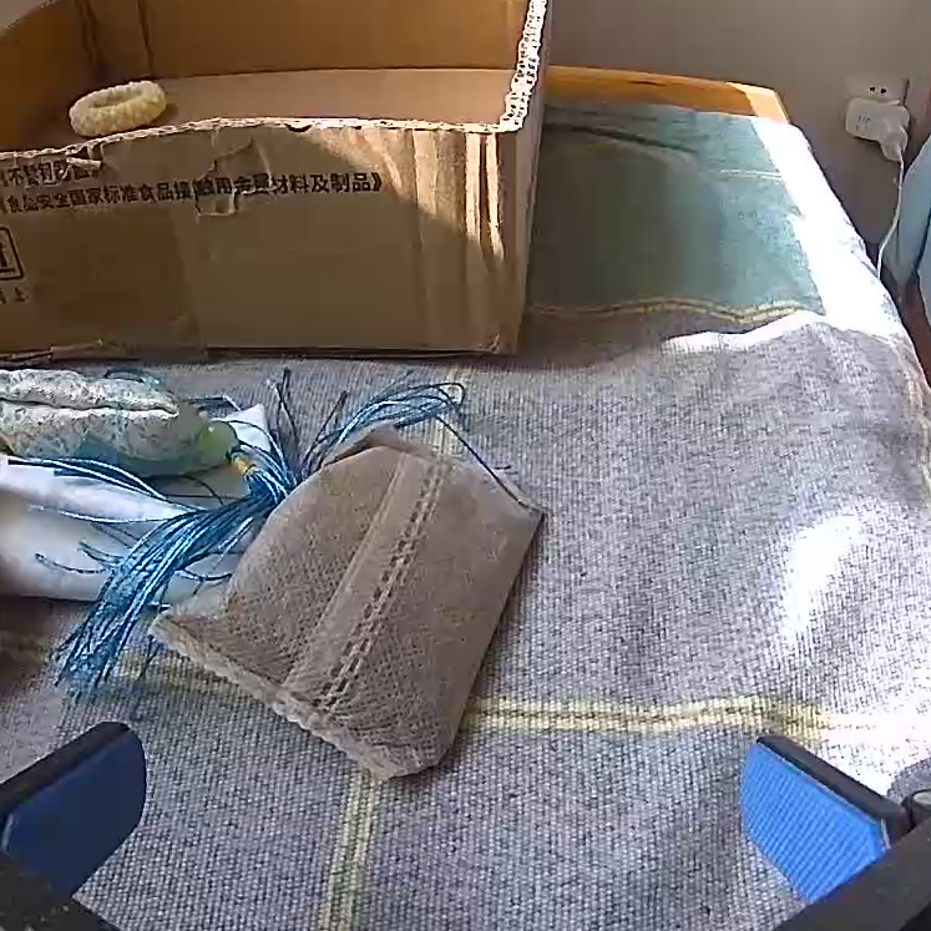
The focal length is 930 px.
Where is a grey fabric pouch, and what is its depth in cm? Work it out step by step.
Position in the image: (363, 610)
Endpoints: (268, 522), (483, 655)
Span in pixels = √((483 - 268)² + (655 - 522)²) = 253 px
Physical span ≈ 5.5 cm
Distance from the camera = focal length × physical span / span in pixels = 930 × 5.5 / 253 = 20.2 cm
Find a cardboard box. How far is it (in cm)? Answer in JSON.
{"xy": [335, 176], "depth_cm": 23.1}
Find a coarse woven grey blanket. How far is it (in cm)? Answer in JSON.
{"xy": [758, 552], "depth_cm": 22.4}
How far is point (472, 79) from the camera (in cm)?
41.7
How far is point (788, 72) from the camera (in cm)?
111.9
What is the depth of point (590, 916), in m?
0.162
